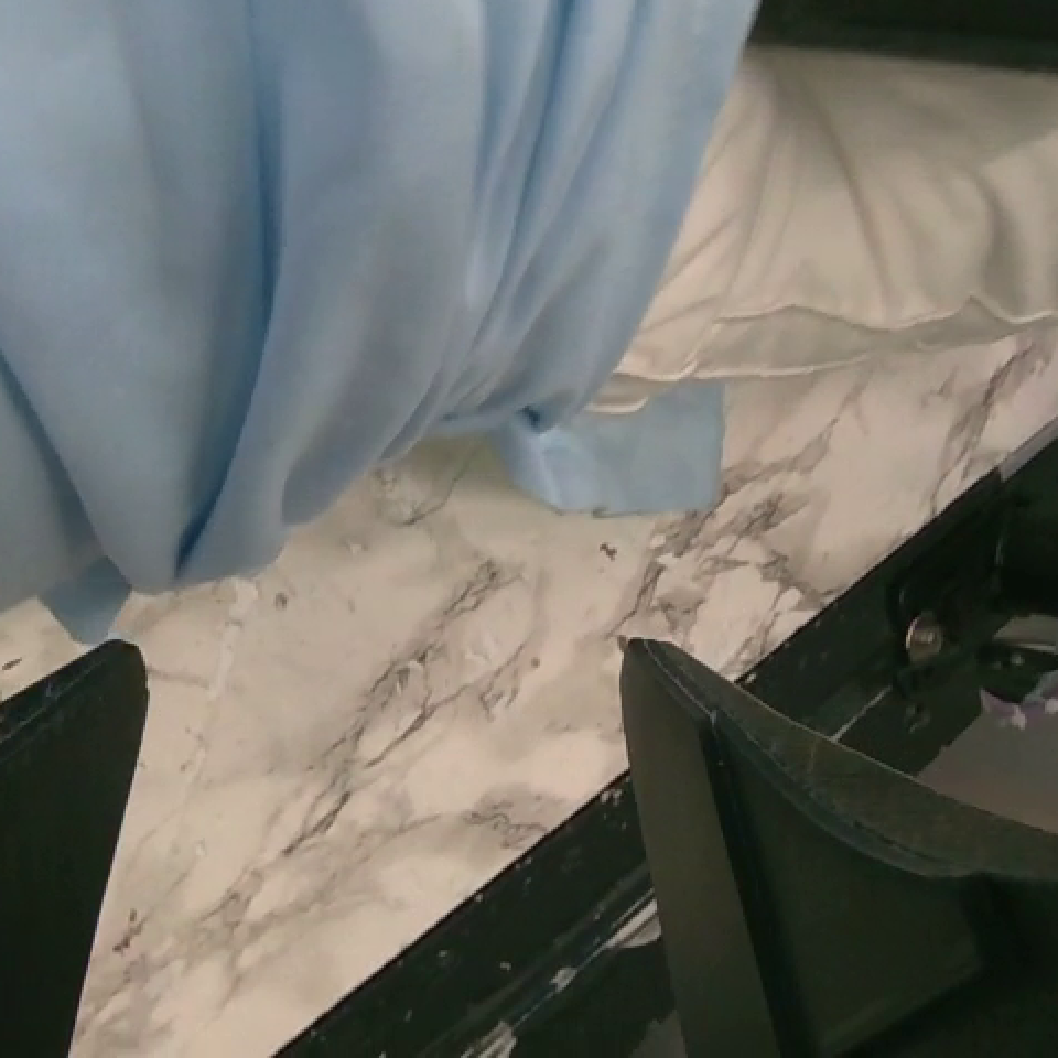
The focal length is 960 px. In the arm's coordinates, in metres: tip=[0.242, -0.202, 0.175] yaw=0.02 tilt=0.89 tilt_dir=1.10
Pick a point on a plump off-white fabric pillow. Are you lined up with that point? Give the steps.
Plump off-white fabric pillow: pixel (942, 208)
Going straight down, the gripper lands at: (132, 549)
Offset right in the image ≈ 0.178 m
Offset up in the image ≈ 0.094 m
Image right, in the arm's axes = (cos(yaw), sin(yaw)) = (cos(0.02), sin(0.02)) = (1.000, 0.020)
Image up, in the arm's axes = (-sin(yaw), cos(yaw)) = (-0.020, 1.000)
Move = offset right × image right + offset up × image up = 0.178 × (1.000, 0.020) + 0.094 × (-0.020, 1.000) = (0.176, 0.098) m
Target = tip + move = (0.242, -0.202) + (0.176, 0.098) = (0.418, -0.104) m
Distance to move = √(0.176² + 0.098²) = 0.201 m
Lined up (within 0.02 m)? 0.201 ≥ 0.02, so no
